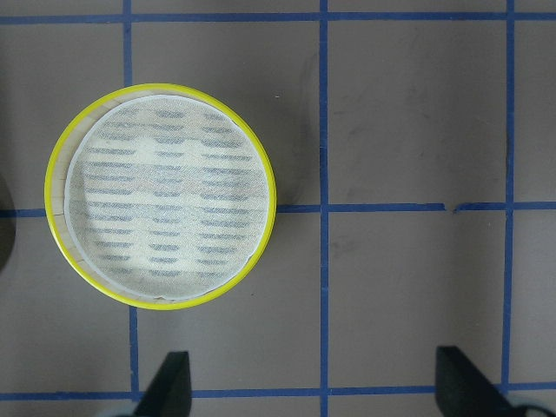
What is the distance between the camera and point (219, 29)? Answer: 19.6 inches
So how far away from us is point (543, 104) in this picture? Answer: 20.0 inches
Less than 8.2 inches from the camera: is that where point (434, 266) is? (yes/no) Answer: no
Is the distance from the camera to point (301, 341) smaller than the distance from the camera to point (122, 210)? (yes/no) Answer: no
how far away is point (88, 287) from the camera in this shot Answer: 20.1 inches
Camera distance of point (526, 66)? Answer: 19.9 inches
Distance of point (301, 341) relative to point (434, 266)? Answer: 7.8 inches
